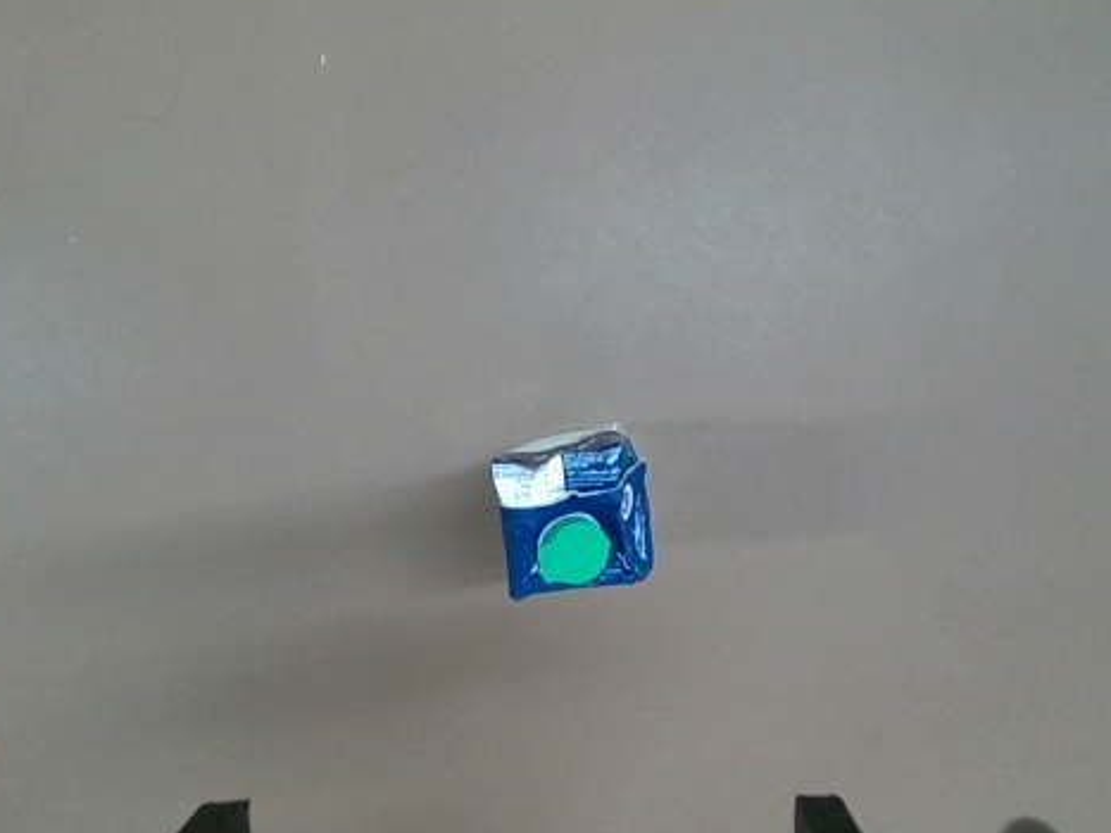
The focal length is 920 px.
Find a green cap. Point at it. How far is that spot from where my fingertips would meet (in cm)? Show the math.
Where the fingertips would meet: pixel (523, 812), depth ≈ 16.4 cm
Green cap: pixel (569, 546), depth ≈ 42.5 cm
Ahead = object depth − fingertip depth = 42.5 − 16.4 = 26.1 cm
Right of the fingertips ≈ 0.4 cm
Down from the fingertips ≈ -2.8 cm
Straight-line distance = √(ahead² + right² + down²) = √(26.1² + 0.4² + (-2.8)²) = 26.3 cm
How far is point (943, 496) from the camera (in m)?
0.62
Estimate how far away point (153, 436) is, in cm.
61.9
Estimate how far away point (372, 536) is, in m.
0.63
